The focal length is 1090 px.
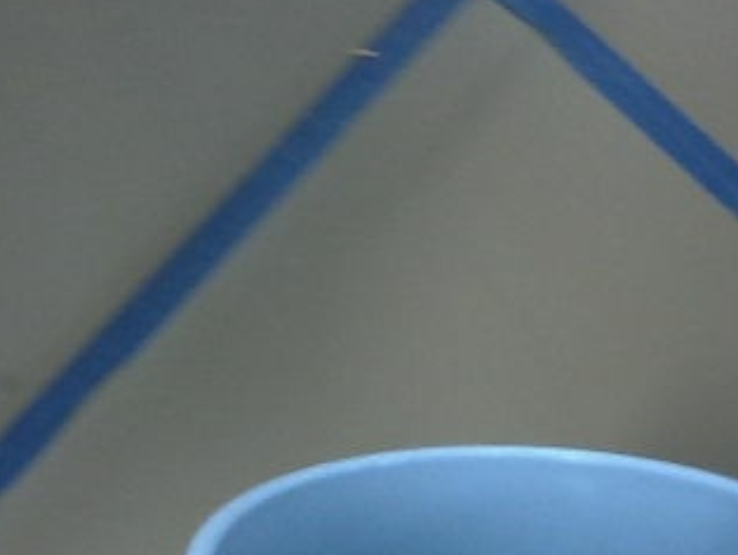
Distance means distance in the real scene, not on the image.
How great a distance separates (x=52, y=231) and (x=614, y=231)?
0.128 metres

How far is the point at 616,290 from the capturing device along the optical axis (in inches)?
9.78

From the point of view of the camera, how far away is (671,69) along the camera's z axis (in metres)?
0.252

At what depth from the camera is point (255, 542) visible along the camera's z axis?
19.3 centimetres

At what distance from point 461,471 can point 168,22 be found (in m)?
0.125

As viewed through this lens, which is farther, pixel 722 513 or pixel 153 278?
pixel 153 278

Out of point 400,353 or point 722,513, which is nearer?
point 722,513

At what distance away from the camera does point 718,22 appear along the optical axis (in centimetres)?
25.3

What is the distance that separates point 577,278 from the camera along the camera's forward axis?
249 mm

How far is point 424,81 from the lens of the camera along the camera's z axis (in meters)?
0.254

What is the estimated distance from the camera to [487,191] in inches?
9.89

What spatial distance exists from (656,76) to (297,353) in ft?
0.344

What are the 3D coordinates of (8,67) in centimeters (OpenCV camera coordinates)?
(-8.3, -4.8, 25.7)

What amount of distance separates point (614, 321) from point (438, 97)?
0.215ft

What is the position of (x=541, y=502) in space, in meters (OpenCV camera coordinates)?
(0.033, 0.043, 0.206)

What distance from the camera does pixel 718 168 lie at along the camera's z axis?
25.0cm

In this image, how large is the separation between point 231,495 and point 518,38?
0.123m

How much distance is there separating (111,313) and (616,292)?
0.115m

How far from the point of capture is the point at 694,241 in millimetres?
249

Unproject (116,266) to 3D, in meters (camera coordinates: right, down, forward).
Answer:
(-0.057, -0.002, 0.252)
